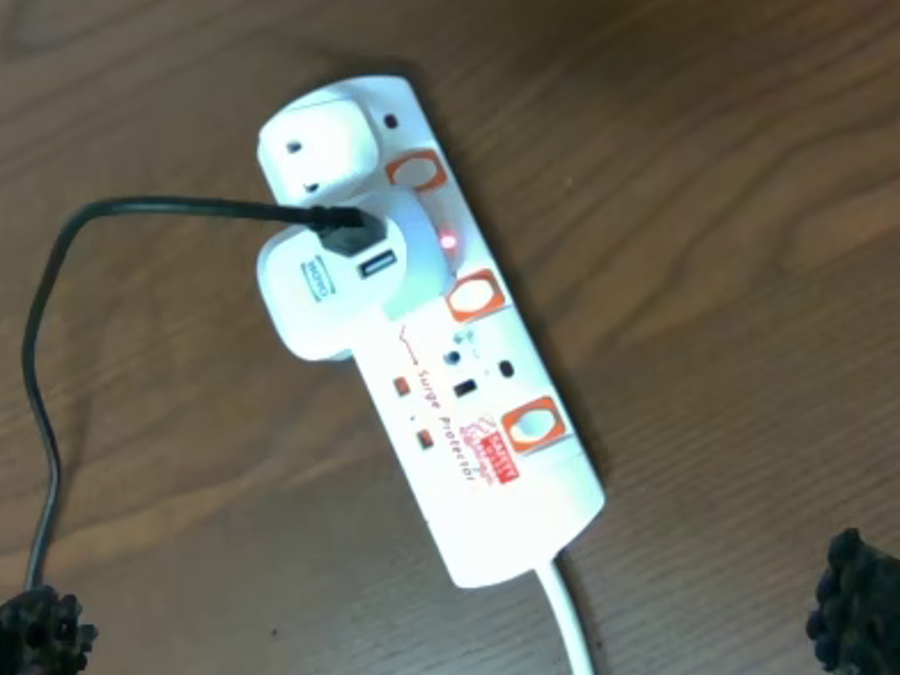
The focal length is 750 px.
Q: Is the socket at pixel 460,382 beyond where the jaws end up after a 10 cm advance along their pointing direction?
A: yes
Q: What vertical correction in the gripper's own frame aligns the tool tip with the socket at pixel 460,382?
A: down: 5.6 cm
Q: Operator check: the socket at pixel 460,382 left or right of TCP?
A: right
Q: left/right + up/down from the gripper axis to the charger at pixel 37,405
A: left: 17.9 cm; down: 9.4 cm
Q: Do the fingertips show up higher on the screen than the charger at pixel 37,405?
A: no
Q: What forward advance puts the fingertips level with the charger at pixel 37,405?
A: 23.2 cm
